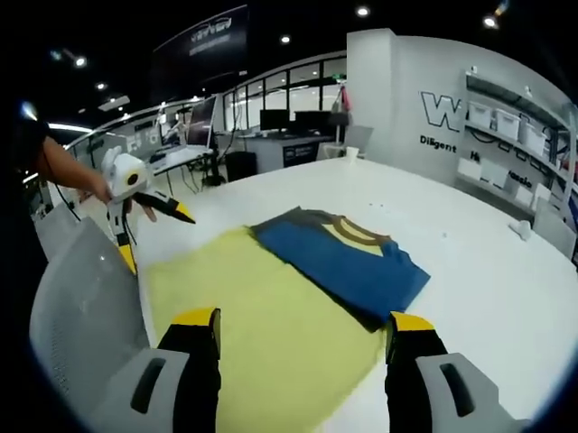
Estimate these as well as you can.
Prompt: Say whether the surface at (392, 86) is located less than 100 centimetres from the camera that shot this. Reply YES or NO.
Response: NO

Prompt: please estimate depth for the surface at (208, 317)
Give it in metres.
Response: 0.085 metres.

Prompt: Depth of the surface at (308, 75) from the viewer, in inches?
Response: 124.2 inches or so.

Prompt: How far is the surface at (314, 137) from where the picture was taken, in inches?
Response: That's 92.4 inches.

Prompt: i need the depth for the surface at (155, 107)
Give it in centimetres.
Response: Its depth is about 374.5 centimetres.

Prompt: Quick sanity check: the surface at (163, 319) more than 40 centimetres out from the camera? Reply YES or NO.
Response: NO

